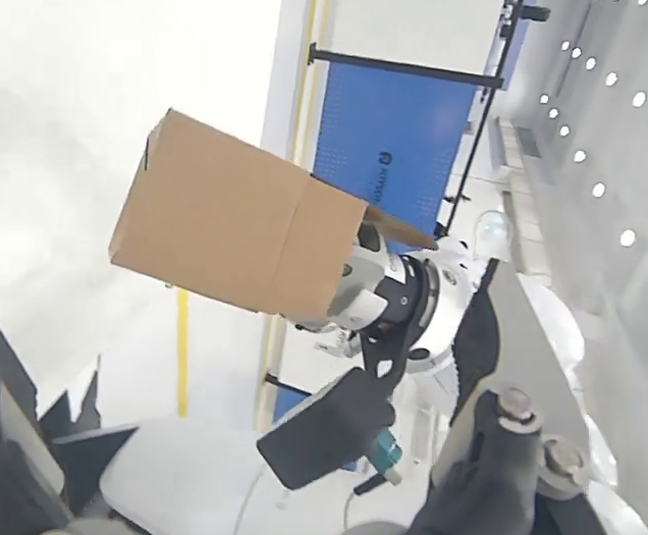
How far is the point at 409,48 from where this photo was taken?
301.6cm

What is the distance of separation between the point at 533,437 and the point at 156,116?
0.482 m

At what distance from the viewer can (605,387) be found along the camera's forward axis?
6.324 meters

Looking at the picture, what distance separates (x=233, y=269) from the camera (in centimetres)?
24.3

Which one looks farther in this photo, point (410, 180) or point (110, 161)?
point (410, 180)

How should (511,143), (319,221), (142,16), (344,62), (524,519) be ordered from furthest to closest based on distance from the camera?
1. (511,143)
2. (344,62)
3. (142,16)
4. (319,221)
5. (524,519)

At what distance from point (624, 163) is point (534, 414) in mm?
8461

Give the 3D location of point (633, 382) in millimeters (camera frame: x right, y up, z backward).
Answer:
(3593, -1338, -6252)

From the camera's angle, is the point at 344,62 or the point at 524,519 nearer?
the point at 524,519

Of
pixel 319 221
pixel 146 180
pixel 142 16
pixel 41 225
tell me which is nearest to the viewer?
pixel 146 180

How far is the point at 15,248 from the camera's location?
1.102ft

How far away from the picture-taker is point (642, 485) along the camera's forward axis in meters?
5.365

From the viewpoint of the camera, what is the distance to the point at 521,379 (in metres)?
0.099

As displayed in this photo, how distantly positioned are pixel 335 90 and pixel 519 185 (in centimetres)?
526.7

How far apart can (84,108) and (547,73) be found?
8.808 metres

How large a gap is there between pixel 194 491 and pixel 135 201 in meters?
0.468

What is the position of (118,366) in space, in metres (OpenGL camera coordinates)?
(-0.783, -0.383, -1.795)

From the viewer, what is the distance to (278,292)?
0.256 m

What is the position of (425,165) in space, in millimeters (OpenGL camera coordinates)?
(663, 675, -3342)

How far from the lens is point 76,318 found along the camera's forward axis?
1.488ft

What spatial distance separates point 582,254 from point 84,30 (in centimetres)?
821.0

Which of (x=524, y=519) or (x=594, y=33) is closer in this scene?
(x=524, y=519)

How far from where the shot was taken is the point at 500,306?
4.47 inches
